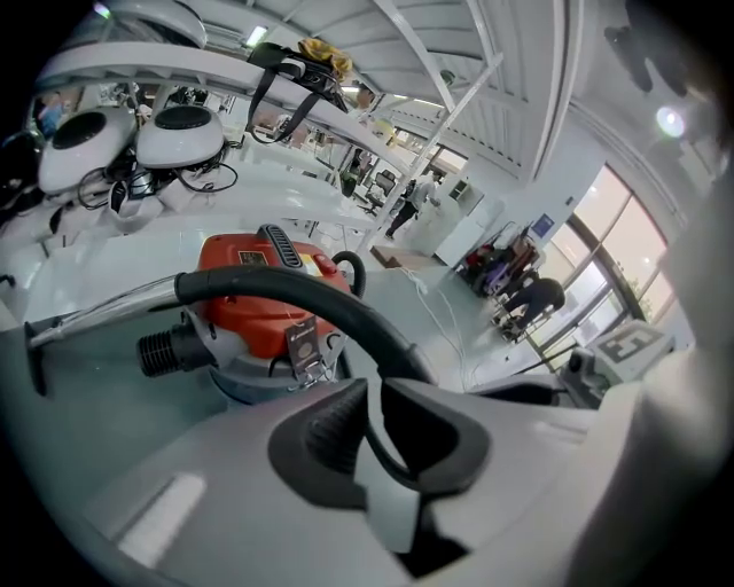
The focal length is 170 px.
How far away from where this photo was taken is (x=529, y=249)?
2.511m

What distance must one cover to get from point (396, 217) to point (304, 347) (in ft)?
11.144

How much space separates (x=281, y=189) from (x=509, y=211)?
3.954m

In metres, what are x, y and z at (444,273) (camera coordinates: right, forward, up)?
(1.205, 2.690, 0.324)

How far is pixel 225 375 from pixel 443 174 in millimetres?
4672

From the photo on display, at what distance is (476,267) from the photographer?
3.098 m

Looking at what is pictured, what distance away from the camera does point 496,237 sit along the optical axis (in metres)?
2.855

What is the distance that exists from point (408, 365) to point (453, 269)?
358.9cm

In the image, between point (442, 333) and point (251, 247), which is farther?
point (442, 333)

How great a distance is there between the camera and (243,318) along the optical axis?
0.175 metres

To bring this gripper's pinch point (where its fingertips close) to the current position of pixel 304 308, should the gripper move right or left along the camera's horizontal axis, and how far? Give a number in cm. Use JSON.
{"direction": "left", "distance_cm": 7.0}

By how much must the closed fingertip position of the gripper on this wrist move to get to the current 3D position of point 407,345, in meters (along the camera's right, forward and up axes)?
(0.026, 0.044, 0.005)

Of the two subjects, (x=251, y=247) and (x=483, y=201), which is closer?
(x=251, y=247)

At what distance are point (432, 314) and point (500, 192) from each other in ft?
11.050

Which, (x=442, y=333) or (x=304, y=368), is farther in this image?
(x=442, y=333)

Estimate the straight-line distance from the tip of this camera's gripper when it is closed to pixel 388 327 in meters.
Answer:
0.054

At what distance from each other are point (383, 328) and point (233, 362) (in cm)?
20.9

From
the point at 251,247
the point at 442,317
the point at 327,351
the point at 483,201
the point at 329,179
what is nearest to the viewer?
the point at 251,247

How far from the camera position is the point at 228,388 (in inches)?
11.63

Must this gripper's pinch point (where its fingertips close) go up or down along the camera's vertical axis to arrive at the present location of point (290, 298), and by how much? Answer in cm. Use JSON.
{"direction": "up", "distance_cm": 4.8}

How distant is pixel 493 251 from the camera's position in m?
2.795

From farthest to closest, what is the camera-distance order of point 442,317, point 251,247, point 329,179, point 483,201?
point 483,201
point 442,317
point 329,179
point 251,247

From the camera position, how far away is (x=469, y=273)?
3187 millimetres

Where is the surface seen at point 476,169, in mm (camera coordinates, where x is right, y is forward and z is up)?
(2257, 2877, 2656)

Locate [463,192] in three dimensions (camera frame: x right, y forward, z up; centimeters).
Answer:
(190.0, 298.4, 207.0)

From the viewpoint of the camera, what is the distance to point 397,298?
1.249m

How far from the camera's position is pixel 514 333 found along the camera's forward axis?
2292 millimetres
